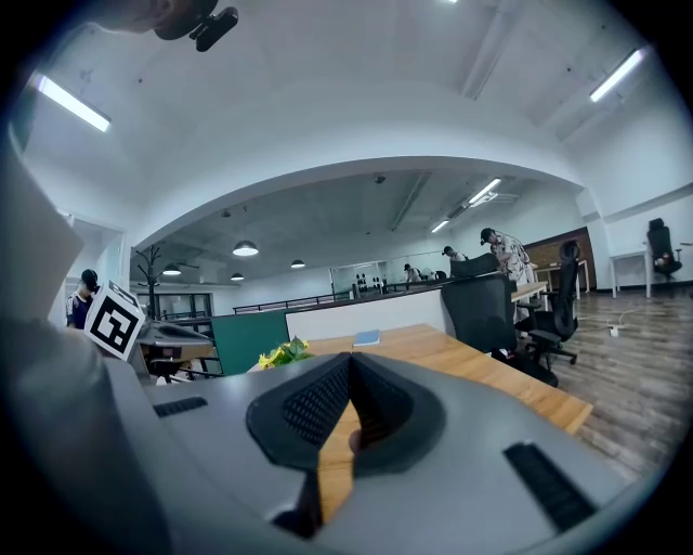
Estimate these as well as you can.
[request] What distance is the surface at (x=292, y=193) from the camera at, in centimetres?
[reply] 348.3 centimetres.
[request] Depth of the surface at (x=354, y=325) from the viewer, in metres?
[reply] 1.074 metres.
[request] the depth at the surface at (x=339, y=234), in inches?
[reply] 217.8 inches.
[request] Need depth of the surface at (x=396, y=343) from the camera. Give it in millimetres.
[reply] 800 millimetres.
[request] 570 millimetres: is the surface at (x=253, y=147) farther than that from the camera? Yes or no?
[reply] Yes.
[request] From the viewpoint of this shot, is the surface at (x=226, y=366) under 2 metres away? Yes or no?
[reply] Yes.
